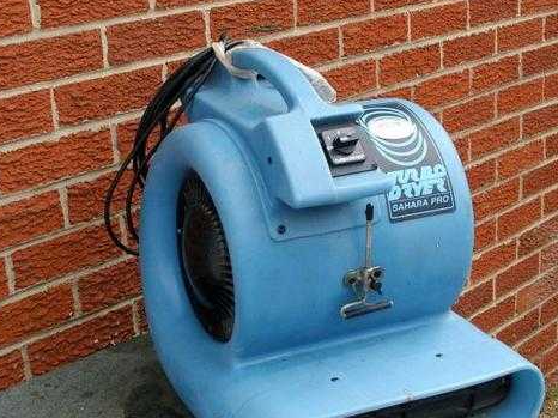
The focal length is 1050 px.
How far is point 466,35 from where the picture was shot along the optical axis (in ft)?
10.1

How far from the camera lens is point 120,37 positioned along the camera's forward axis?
7.23 ft

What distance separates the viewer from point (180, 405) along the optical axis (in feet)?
6.30

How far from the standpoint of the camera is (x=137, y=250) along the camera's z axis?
91.1 inches

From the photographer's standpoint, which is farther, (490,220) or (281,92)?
(490,220)

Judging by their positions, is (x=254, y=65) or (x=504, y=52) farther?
(x=504, y=52)

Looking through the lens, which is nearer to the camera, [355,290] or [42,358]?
[355,290]

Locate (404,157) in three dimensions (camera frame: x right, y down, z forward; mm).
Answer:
(208, -86, 1739)

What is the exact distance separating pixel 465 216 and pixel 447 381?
0.30 m

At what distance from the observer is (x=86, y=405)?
194 centimetres

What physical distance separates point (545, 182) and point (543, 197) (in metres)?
0.05

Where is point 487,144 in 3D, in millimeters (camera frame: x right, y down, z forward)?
(645, -200, 3224)

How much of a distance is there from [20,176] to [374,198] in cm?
78

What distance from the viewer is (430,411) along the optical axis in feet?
5.64

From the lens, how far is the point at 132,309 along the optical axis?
7.73ft

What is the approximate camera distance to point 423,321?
5.97ft

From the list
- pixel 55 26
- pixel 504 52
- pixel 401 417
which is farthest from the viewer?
pixel 504 52

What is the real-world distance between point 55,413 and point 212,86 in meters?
0.66

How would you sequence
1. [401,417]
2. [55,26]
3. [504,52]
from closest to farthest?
[401,417], [55,26], [504,52]

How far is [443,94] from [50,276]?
1.36 meters

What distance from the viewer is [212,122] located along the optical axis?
177 cm

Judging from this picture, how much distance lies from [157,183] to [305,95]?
0.36 m

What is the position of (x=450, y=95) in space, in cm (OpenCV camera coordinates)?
(50, -33, 307)
